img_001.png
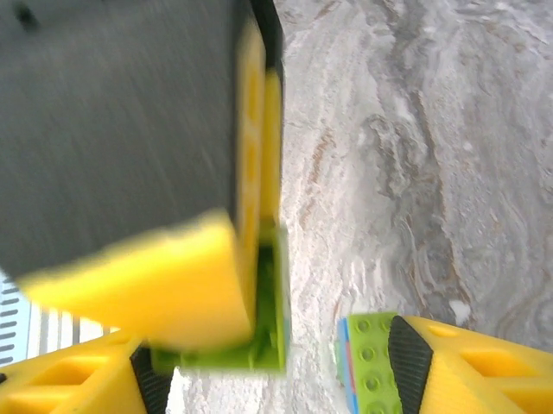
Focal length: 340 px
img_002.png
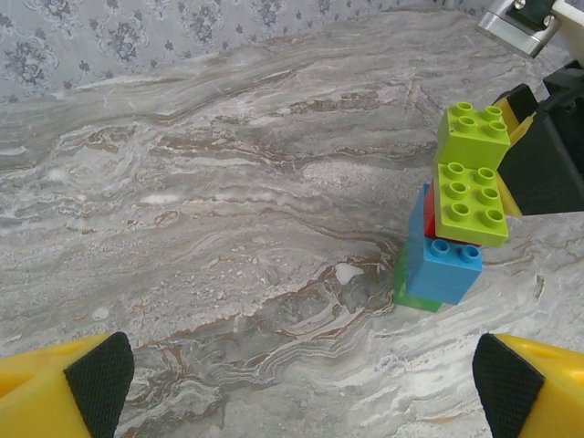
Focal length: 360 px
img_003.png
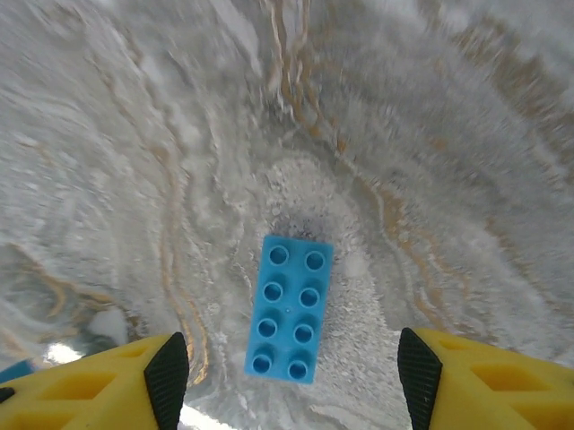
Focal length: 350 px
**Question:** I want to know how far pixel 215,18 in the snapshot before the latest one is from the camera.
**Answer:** Roughly 52.4 cm from the viewpoint.

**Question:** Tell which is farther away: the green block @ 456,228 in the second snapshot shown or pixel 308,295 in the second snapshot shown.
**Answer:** Pixel 308,295 in the second snapshot shown, I'd say.

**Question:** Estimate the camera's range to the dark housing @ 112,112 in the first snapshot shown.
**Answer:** Around 4.4 cm.

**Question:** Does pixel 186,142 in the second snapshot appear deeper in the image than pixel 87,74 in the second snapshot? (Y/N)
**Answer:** N.

